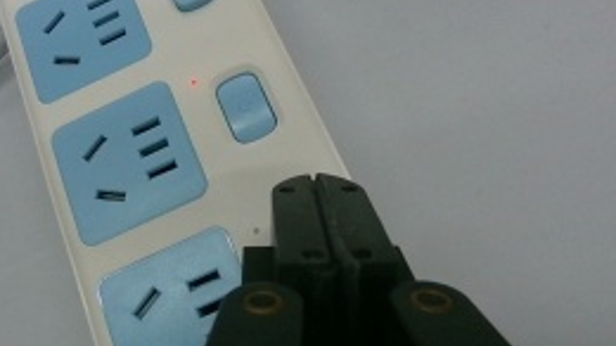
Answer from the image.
**Question:** Planning a pinch grasp on the small blue button at [249, 117]: how wide is it?
**Answer:** About 1.1 cm.

**Question:** What's the distance to the power strip at [174, 114] from the camera position?
**Answer:** About 13.1 cm.

